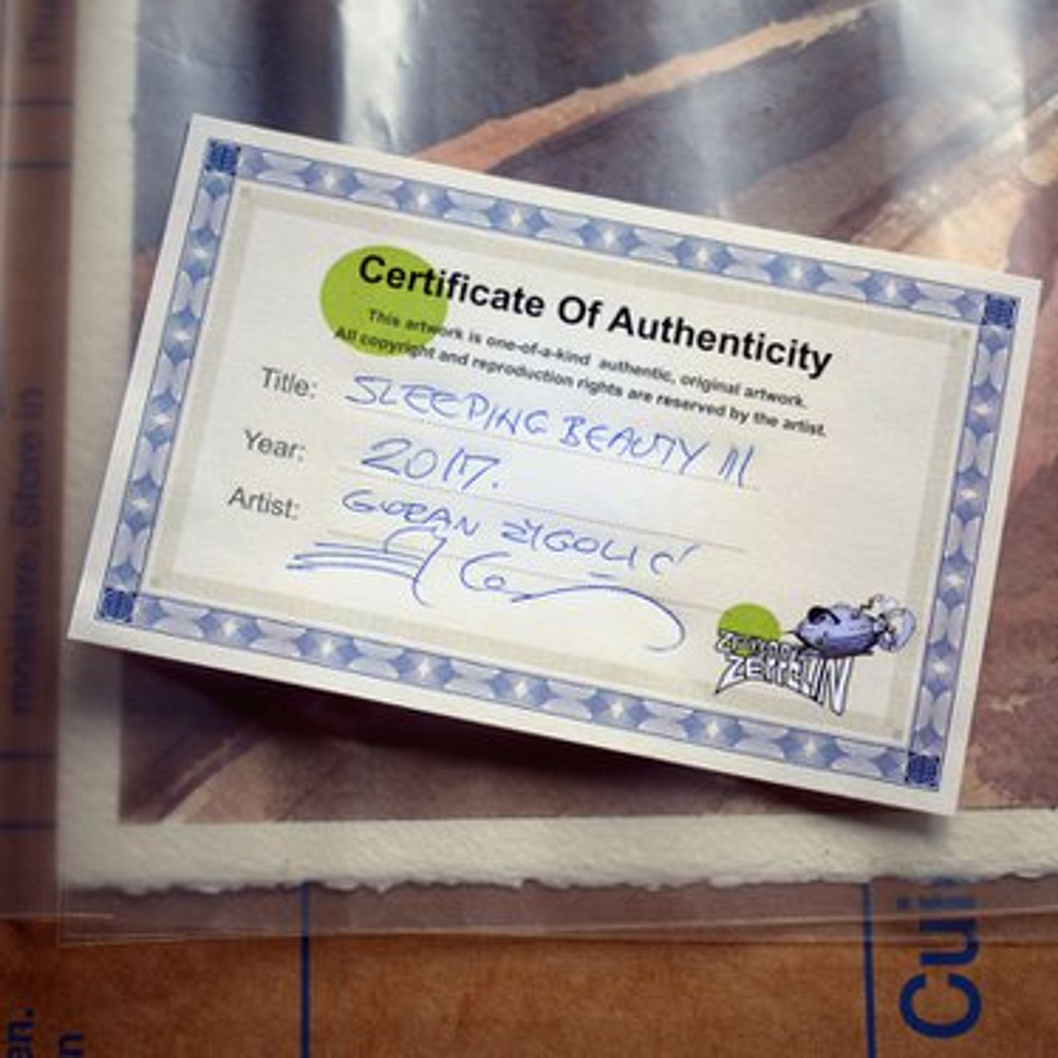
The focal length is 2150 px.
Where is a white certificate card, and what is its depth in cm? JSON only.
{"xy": [564, 468], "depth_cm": 21.9}
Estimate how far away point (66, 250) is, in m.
0.223
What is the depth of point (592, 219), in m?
0.222
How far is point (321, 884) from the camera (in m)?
0.217
